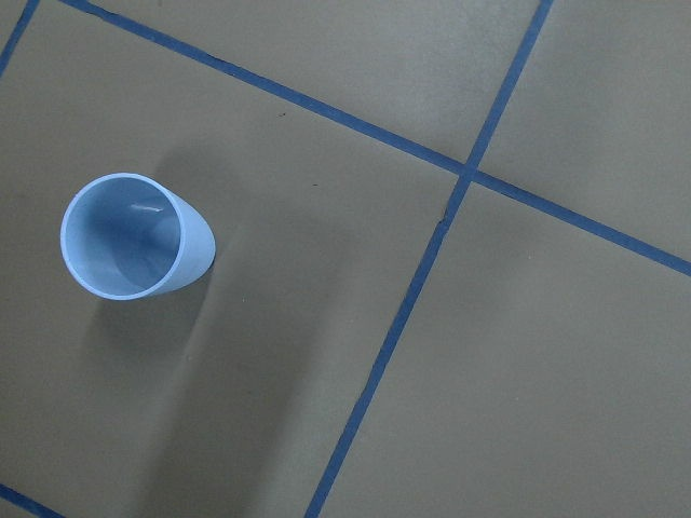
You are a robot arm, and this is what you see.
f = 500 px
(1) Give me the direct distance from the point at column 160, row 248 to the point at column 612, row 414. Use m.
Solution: 0.384 m
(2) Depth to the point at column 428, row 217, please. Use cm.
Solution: Roughly 40.6 cm.
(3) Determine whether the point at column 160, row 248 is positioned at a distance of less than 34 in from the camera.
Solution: Yes
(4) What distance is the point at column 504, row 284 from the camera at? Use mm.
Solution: I'd estimate 401 mm.
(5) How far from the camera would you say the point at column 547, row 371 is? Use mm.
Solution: Depth: 396 mm.
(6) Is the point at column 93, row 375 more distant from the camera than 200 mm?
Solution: Yes
